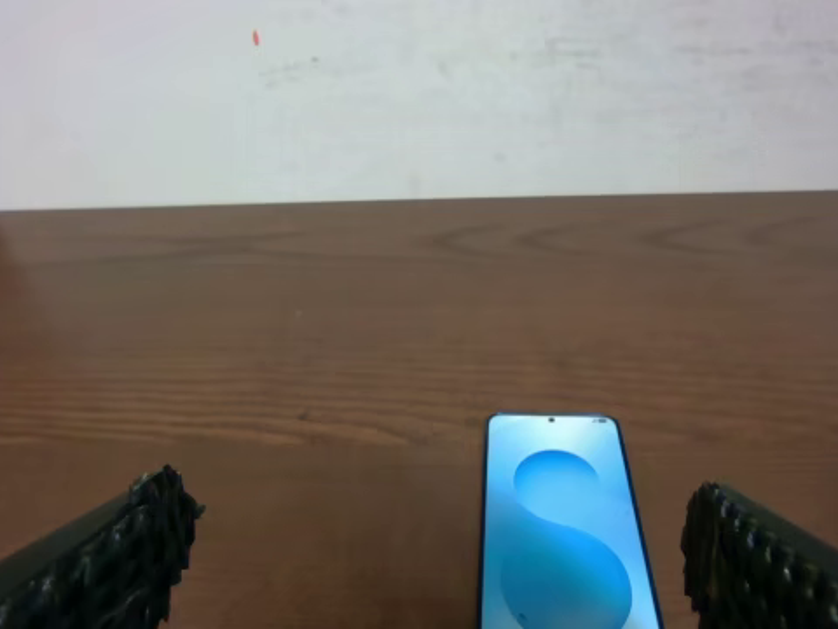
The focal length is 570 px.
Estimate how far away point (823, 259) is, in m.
0.477
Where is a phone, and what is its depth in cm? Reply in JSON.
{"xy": [566, 579], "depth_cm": 24.6}
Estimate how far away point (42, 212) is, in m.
0.638
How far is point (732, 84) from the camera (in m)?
0.543
